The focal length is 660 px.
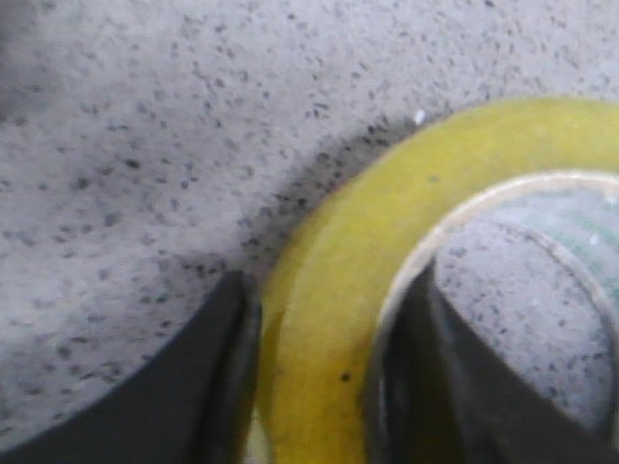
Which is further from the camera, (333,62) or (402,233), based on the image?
(333,62)

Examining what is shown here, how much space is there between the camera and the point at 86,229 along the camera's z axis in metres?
0.147

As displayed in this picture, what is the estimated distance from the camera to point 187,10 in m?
0.156

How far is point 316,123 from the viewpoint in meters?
0.160

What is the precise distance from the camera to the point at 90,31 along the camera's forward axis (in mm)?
151

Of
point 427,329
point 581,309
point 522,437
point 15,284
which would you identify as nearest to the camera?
point 522,437

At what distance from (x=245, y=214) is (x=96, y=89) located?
0.143ft

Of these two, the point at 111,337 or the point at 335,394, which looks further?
the point at 111,337

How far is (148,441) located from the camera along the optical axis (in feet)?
0.229

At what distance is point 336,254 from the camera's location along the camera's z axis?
114 millimetres

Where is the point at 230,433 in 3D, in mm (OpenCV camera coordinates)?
(-11, 28, 96)

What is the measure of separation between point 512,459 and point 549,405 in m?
0.016

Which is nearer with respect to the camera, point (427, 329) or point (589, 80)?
point (427, 329)

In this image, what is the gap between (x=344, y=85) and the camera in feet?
0.533

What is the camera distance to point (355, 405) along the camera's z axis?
11.3 cm

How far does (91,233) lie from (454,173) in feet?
0.261

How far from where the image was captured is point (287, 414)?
112mm

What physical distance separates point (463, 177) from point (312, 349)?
41 mm

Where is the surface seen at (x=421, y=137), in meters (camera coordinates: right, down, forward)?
(0.021, -0.017, 0.121)

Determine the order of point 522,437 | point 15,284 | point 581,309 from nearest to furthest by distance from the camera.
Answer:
point 522,437
point 15,284
point 581,309

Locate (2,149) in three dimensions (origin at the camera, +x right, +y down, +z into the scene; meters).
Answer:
(-0.066, -0.018, 0.145)

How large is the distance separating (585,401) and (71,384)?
12.0 cm

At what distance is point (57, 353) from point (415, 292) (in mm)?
78
